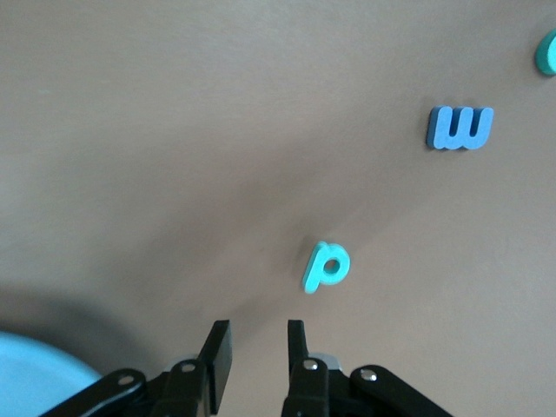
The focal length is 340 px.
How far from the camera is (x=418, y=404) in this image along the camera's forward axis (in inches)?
3.71

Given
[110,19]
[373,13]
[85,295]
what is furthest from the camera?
[85,295]

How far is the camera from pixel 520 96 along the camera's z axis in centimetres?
20.1

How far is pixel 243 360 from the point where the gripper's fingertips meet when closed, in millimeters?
75

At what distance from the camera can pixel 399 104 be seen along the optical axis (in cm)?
18.8

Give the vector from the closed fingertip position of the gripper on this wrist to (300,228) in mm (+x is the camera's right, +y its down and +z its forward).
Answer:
(22, -52, 38)

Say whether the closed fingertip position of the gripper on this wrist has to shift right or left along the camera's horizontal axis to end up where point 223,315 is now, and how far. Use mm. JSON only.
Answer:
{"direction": "left", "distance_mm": 26}

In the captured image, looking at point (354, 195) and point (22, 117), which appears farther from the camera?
point (354, 195)

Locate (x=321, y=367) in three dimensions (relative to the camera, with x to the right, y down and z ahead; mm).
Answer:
(14, 54, 116)

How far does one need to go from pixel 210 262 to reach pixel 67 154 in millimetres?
93

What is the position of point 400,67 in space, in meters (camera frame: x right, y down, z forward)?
(0.065, -0.079, 0.181)

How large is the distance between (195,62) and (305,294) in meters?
0.150

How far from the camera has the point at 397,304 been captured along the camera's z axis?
0.777 feet

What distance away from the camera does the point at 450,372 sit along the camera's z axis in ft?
0.892

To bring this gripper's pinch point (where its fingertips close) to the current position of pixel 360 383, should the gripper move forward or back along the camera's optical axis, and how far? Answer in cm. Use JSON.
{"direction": "back", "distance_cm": 5.9}

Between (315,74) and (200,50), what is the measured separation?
59 mm

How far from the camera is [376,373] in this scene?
0.355 ft

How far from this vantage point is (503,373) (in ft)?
0.936

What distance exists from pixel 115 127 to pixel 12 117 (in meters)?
0.044

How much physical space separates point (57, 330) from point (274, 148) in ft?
0.537

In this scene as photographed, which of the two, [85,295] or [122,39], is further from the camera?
[85,295]

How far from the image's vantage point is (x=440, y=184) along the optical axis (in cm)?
21.1

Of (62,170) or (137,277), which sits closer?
(62,170)

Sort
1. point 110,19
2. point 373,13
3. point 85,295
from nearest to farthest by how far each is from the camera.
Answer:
point 110,19 → point 373,13 → point 85,295

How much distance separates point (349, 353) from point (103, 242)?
180 mm

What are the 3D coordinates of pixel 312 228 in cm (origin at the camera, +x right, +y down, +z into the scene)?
(1.9, 1.0, 20.4)

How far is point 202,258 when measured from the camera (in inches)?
7.73
